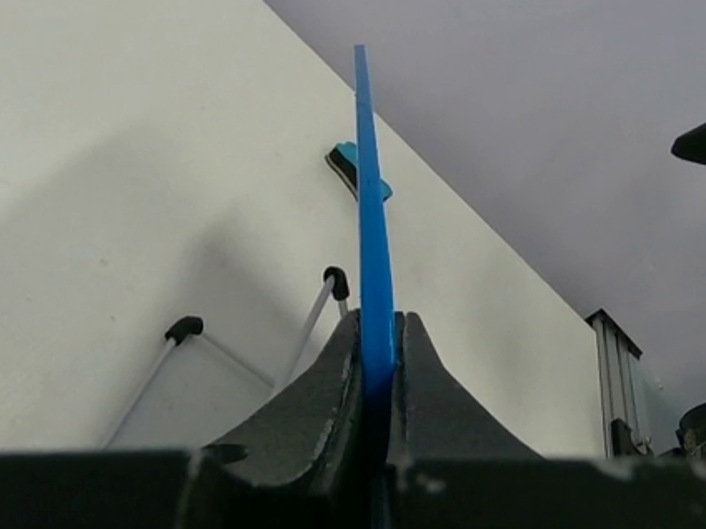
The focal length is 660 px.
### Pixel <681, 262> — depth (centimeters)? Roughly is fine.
Roughly 86 cm.

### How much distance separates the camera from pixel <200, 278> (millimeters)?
447 mm or so.

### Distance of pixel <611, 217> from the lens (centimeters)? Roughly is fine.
Its depth is about 85 cm.

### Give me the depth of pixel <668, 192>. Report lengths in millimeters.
Pixel <668, 192> sits about 817 mm away.

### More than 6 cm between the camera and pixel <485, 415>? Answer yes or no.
Yes

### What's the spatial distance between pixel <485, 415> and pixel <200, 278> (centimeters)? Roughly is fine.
Around 38 cm, point to point.

